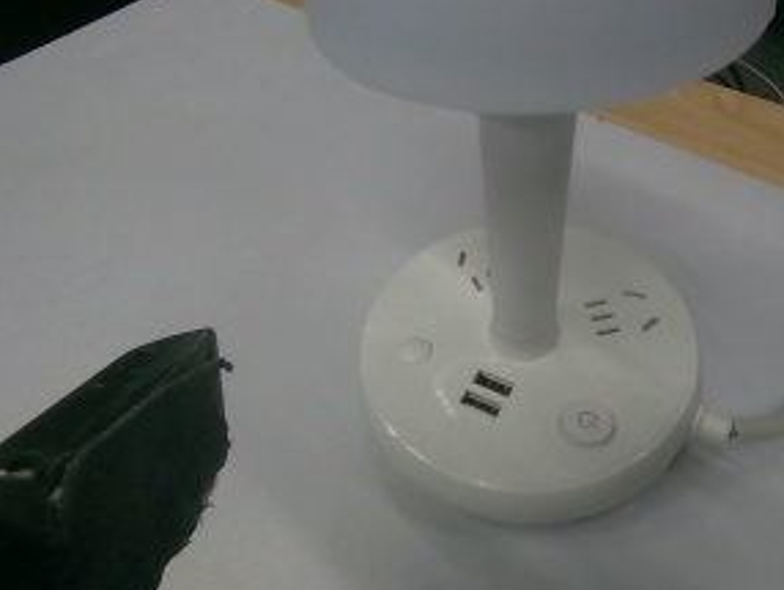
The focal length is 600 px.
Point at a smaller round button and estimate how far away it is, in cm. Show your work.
Pixel: (585, 418)
Edges: (560, 422), (615, 422)
Span in pixels = 615 - 560 = 55 px
Actual span ≈ 1.6 cm
Depth = focal length × actual span / span in pixels = 600 × 1.6 / 55 = 17.5 cm
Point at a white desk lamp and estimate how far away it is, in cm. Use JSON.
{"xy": [533, 366], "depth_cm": 19.7}
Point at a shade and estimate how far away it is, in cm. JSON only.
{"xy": [489, 53], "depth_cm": 9.3}
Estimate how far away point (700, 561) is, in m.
0.183
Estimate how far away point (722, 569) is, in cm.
18.1
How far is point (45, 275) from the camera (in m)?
0.290
